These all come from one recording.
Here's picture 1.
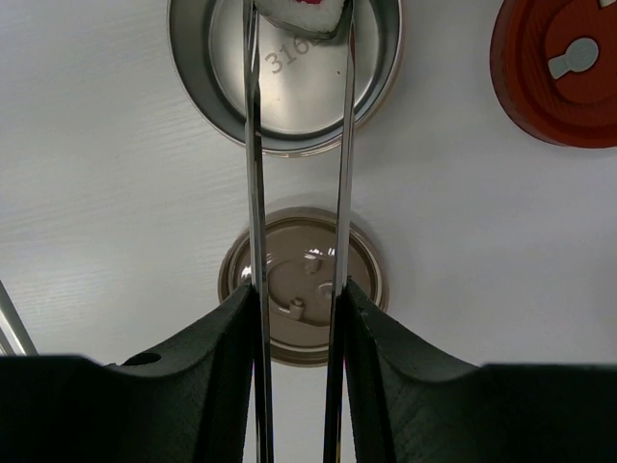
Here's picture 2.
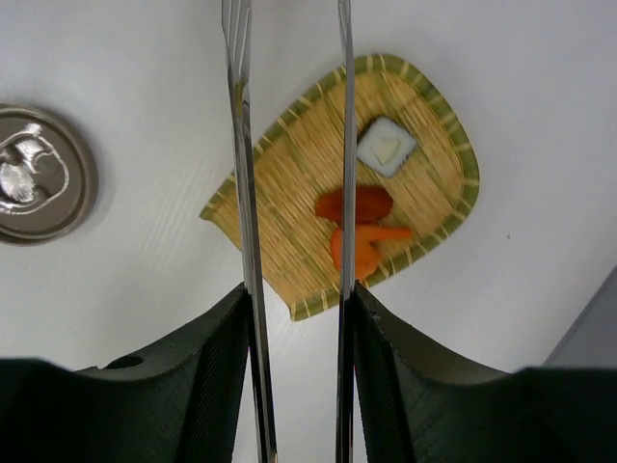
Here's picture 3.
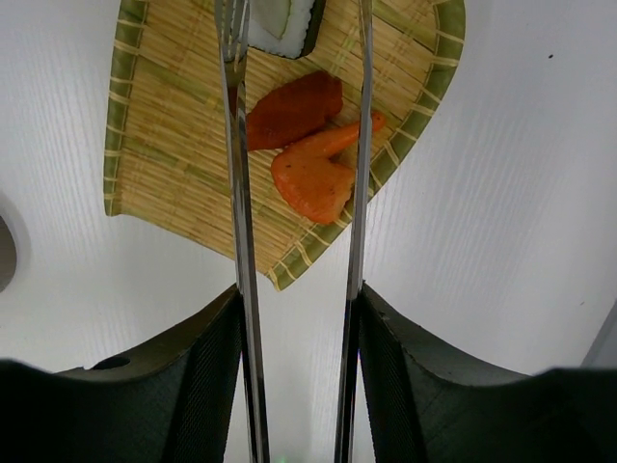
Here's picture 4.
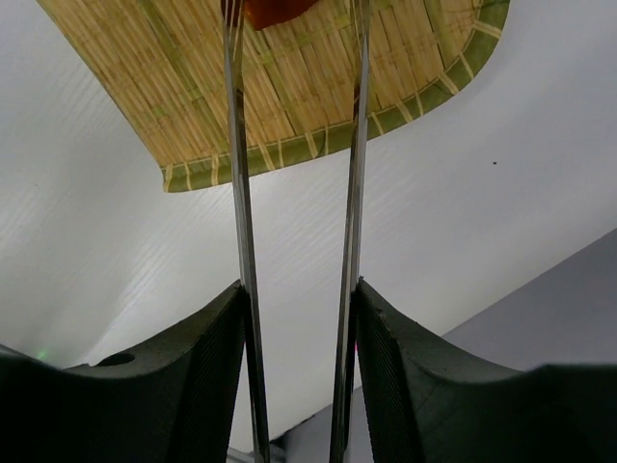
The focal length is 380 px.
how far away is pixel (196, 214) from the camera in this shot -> It's roughly 0.267 m from the lens.
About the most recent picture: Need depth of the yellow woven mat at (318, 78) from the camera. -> The depth is 0.208 m.
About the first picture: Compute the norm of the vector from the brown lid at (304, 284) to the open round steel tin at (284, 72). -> 0.138 m
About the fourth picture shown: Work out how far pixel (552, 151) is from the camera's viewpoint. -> Somewhere near 0.251 m.
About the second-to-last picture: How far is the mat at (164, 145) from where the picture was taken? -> Around 0.227 m.
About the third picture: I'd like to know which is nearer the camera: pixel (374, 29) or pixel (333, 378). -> Going with pixel (374, 29).
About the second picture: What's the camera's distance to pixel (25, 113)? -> Depth: 0.301 m.
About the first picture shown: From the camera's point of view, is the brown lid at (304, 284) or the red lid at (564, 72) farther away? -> The farther one is the brown lid.
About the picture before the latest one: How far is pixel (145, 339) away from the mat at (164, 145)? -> About 0.174 m, straight-line.
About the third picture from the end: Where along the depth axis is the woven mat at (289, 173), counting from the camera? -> Roughly 0.321 m.
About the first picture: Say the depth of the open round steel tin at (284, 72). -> 0.222 m or so.
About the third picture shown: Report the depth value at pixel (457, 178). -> 0.255 m or so.
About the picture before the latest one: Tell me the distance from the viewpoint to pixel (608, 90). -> Estimated at 0.231 m.
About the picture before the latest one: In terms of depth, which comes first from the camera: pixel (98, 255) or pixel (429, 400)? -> Should be pixel (429, 400).
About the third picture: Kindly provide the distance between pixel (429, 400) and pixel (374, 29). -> Best guess: 0.201 m.
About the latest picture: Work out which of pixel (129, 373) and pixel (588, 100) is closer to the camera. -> Pixel (129, 373), it seems.
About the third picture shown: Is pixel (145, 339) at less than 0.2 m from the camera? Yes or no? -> no
